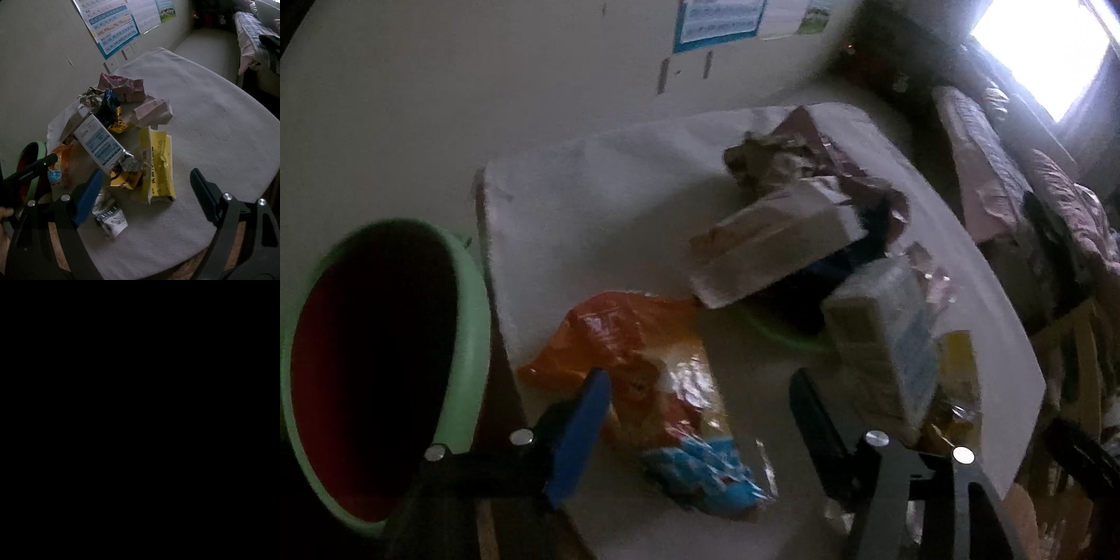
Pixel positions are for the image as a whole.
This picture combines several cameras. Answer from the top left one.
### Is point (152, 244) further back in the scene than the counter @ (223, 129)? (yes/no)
no

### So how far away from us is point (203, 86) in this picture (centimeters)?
Looks like 27.2cm.

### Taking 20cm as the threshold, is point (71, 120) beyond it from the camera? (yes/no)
yes

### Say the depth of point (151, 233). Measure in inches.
6.7in, roughly.

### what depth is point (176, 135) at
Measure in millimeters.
Approximately 238mm.

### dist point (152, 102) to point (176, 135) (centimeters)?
My estimate is 7.8cm.

